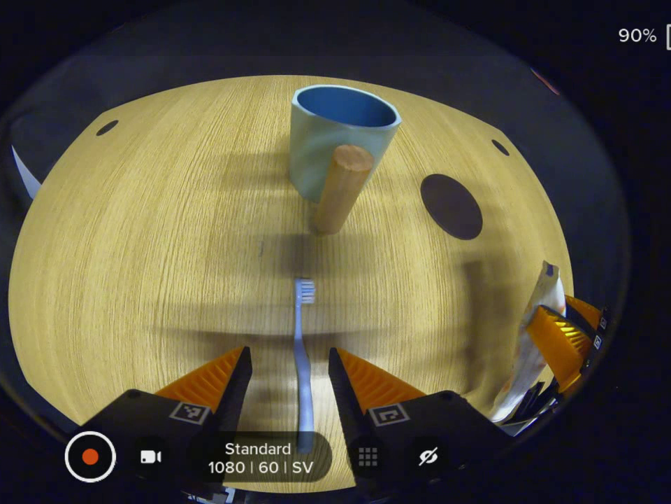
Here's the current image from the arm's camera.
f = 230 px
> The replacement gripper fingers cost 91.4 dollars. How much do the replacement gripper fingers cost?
The replacement gripper fingers cost 91.4 dollars.
> Does the spot at pixel column 215, row 159 or the spot at pixel column 322, row 321 sit farther from the camera?
The spot at pixel column 215, row 159
> For my depth test, please say which of the wooden desktop at column 124, row 266 and the spot at pixel column 207, row 412 is the farther object.
The wooden desktop at column 124, row 266
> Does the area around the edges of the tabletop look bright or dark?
The area around the tabletop looks very dark, while the tabletop itself is well lit.
> What distance separates the spot at pixel column 398, row 212 from the camera?
~9 inches
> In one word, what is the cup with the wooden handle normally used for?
Drinking
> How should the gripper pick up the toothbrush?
Grip it gently by the handle
